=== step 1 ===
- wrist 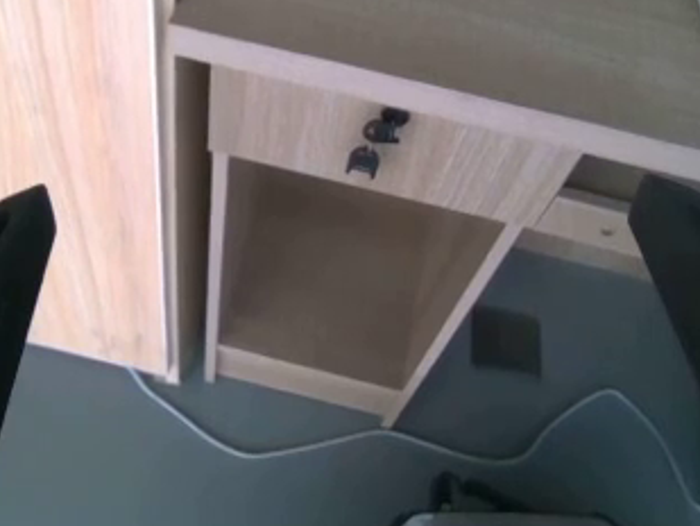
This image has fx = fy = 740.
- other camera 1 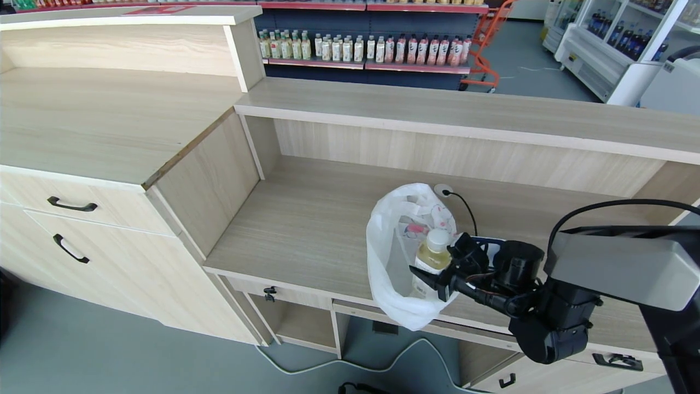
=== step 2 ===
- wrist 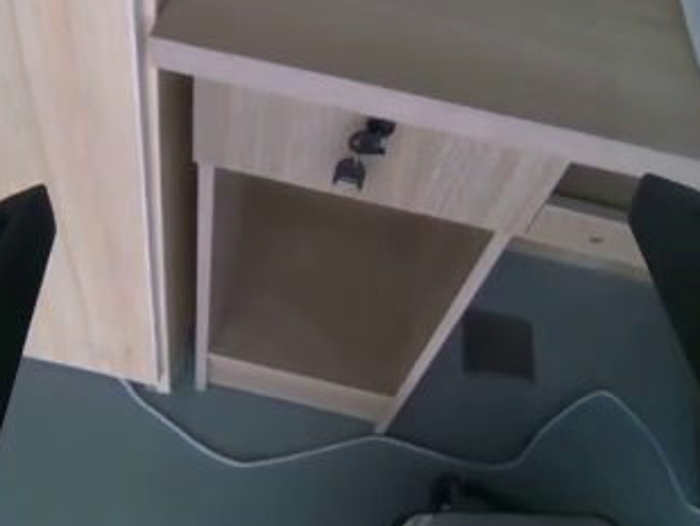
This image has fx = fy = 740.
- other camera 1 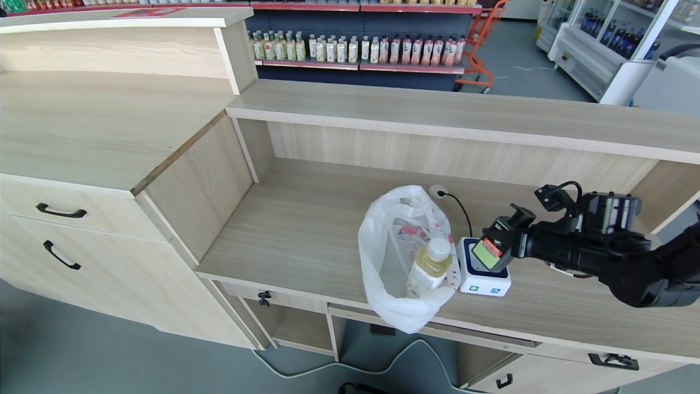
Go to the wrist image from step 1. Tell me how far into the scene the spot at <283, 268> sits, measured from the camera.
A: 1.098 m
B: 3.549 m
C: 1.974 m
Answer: A
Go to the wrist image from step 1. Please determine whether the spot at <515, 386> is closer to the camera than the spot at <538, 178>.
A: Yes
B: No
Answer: B
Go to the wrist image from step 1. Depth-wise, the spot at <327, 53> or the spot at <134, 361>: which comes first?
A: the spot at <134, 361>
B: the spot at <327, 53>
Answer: B
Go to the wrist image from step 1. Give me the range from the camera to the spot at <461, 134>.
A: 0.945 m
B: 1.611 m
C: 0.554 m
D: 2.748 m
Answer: C
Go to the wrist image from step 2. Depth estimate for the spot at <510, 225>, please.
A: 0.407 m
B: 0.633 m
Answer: B
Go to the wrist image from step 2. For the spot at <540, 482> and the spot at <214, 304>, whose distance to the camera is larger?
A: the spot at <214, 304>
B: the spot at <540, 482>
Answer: B
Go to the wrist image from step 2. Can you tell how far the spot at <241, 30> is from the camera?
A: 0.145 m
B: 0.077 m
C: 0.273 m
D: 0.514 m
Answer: D
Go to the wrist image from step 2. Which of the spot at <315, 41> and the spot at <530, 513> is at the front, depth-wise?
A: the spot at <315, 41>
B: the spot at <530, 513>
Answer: A
